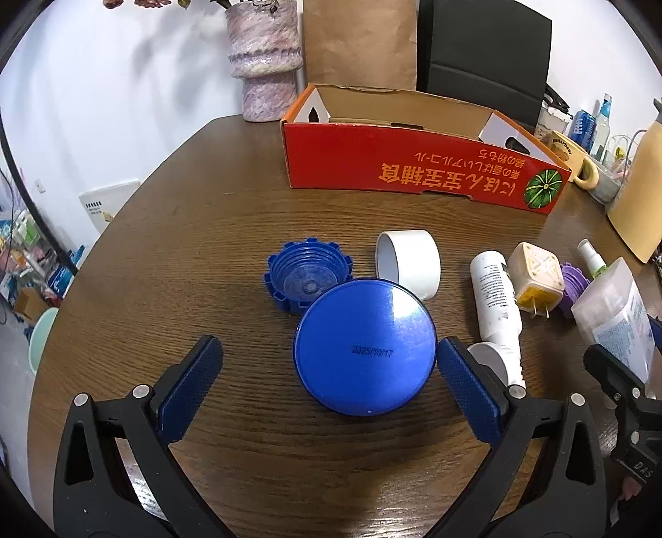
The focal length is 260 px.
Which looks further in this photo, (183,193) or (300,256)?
(183,193)

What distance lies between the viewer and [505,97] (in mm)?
305

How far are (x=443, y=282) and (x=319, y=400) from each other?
0.385ft

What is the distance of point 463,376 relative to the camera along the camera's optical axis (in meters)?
0.079

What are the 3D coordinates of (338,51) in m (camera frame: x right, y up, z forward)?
(0.017, 0.369, 0.333)

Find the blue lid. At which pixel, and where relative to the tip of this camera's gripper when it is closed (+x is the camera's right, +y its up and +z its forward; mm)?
(364, 347), offset (16, -2, -25)

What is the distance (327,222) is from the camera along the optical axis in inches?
8.26

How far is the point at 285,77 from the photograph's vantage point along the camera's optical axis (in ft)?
1.153

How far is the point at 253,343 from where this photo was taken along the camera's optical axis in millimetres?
141

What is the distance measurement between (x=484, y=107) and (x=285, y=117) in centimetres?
36.3

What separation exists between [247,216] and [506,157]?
0.253 metres

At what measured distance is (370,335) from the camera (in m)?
0.106

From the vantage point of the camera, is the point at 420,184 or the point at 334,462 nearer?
the point at 334,462

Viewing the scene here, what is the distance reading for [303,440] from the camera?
0.342 feet

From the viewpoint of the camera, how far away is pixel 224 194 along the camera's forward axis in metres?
0.243

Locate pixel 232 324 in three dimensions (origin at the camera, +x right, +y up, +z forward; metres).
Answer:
(-0.060, -0.039, 0.148)

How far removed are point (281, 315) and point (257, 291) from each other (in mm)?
25

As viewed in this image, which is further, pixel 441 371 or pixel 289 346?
pixel 289 346
